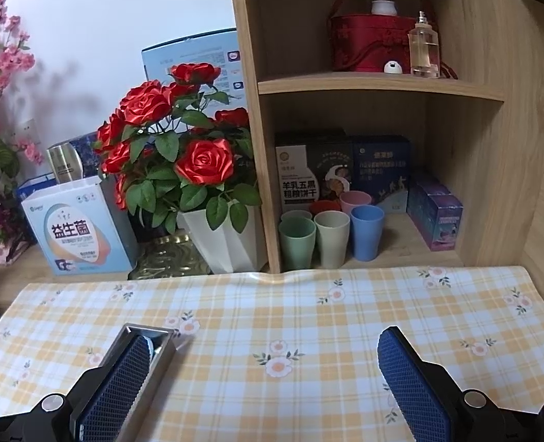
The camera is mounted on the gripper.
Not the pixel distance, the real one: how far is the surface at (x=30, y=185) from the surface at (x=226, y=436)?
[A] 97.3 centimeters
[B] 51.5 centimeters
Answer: A
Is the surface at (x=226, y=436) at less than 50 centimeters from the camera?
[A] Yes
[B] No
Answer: A
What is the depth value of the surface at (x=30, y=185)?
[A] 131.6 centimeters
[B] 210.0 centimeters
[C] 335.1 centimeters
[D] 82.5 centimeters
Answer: D
